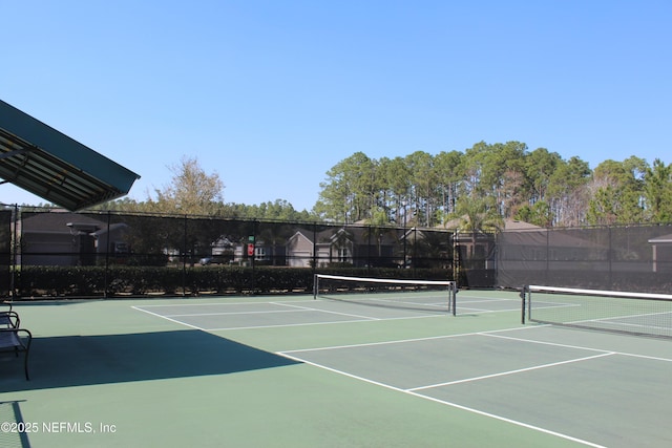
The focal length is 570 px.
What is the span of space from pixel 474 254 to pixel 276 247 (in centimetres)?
1079

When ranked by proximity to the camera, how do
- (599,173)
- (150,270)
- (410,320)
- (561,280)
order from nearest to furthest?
(410,320), (150,270), (561,280), (599,173)

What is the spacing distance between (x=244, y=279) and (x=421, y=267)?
29.6ft

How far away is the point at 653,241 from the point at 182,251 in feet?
58.4

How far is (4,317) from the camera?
9.04 metres

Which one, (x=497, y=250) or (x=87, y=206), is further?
(x=497, y=250)

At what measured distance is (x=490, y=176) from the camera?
7944cm

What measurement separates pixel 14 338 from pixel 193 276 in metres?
13.3

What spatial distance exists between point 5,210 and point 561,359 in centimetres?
1551

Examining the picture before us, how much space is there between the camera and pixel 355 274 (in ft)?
80.0

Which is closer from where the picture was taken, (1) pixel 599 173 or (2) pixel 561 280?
(2) pixel 561 280

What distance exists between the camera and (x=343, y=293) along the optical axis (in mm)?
23047

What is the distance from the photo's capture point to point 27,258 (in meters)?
17.8

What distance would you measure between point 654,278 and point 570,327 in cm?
1134

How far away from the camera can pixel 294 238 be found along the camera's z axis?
898 inches

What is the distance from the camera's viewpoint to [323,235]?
78.7 ft

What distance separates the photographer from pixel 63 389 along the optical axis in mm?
6426

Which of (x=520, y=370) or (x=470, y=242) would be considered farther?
(x=470, y=242)

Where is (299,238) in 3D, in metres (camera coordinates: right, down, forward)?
(-1.47, 0.60, 23.03)

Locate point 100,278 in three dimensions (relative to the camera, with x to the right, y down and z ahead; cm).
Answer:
(-788, 183, 1897)

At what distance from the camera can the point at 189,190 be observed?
42062 millimetres

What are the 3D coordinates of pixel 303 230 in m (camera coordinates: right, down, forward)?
(-1.32, 0.26, 23.45)

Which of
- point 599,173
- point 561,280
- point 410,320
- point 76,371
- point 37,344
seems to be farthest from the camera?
point 599,173
